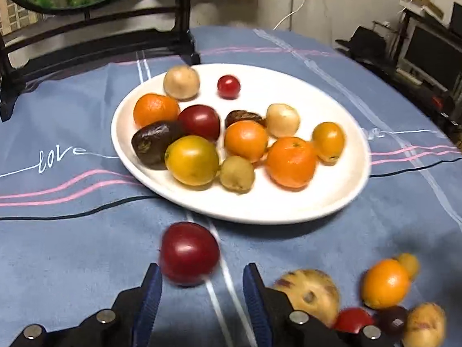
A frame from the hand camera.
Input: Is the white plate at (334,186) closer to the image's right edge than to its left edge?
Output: yes
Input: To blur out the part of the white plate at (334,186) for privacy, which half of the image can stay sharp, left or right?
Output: left
